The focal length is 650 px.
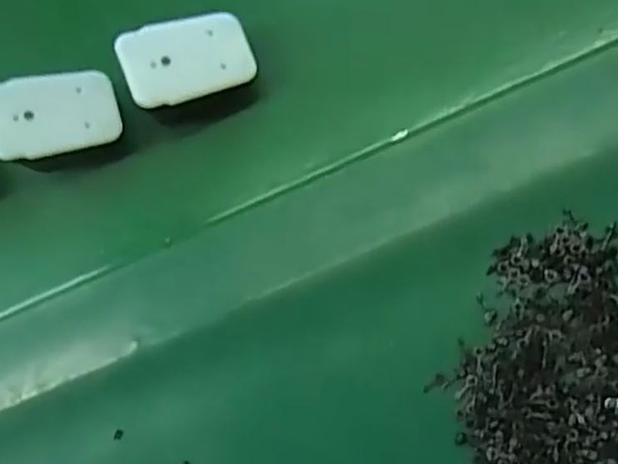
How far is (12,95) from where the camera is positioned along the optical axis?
38.7 cm

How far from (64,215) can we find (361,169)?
18.8cm

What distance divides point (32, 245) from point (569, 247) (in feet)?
1.08

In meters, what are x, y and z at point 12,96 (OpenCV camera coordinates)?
(-0.160, -0.068, 0.387)

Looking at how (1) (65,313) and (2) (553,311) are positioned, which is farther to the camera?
(1) (65,313)

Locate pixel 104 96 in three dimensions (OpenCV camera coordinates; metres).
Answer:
(-0.114, -0.071, 0.398)

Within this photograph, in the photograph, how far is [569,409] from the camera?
1.106 ft

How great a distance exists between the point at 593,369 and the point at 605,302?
3.8cm

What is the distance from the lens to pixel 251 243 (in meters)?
0.40

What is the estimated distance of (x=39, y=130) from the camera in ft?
1.26

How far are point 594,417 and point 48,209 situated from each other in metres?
0.35

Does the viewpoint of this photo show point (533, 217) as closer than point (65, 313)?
Yes

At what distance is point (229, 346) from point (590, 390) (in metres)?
0.21

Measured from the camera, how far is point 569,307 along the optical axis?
35.2cm

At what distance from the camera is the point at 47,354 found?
0.40 m

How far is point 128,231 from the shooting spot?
17.20 inches

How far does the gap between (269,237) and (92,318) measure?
0.12 meters

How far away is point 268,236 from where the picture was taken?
39.7 cm

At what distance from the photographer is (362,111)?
75.4cm

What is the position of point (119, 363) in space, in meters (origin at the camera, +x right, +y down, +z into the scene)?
(-0.110, 0.079, 0.381)
